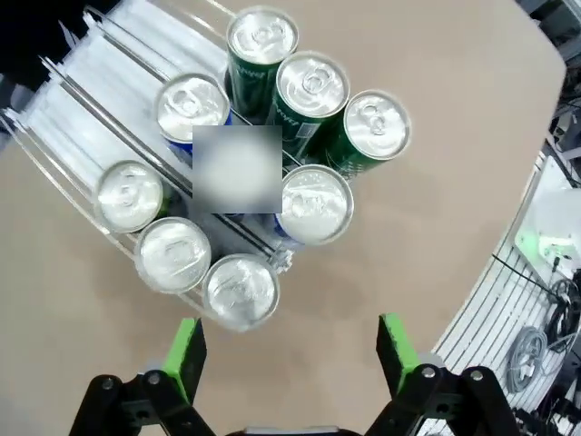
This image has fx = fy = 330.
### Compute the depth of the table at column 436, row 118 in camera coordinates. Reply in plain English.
The table at column 436, row 118 has a depth from the camera of 38.4 centimeters.

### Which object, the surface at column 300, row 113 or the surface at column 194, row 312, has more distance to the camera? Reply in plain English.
Ranking the surface at column 300, row 113 and the surface at column 194, row 312 by depth, the farther comes out as the surface at column 194, row 312.

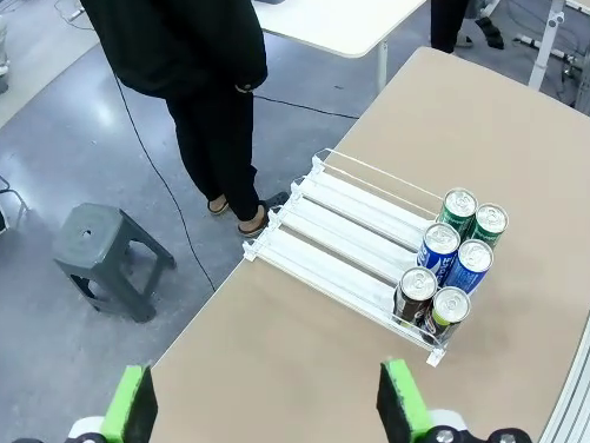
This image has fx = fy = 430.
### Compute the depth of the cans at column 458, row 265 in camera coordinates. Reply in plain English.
The cans at column 458, row 265 has a depth from the camera of 56.5 centimeters.

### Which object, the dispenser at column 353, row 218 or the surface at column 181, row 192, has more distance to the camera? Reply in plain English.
Ranking the dispenser at column 353, row 218 and the surface at column 181, row 192 by depth, the farther comes out as the surface at column 181, row 192.

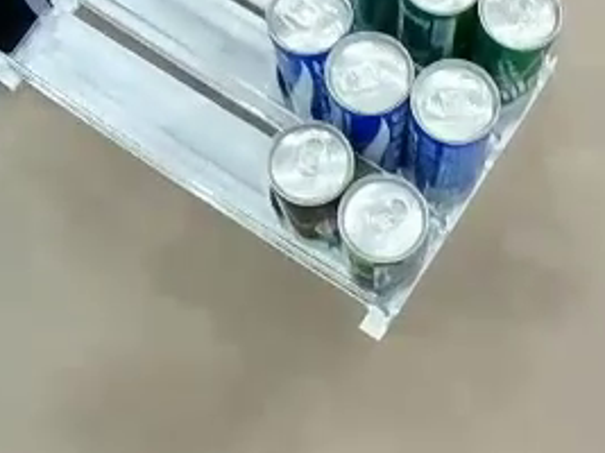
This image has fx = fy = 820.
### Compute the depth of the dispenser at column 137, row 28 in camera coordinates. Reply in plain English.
The dispenser at column 137, row 28 has a depth from the camera of 64.3 centimeters.

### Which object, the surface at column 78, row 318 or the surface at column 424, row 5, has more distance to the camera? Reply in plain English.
Ranking the surface at column 78, row 318 and the surface at column 424, row 5 by depth, the farther comes out as the surface at column 78, row 318.

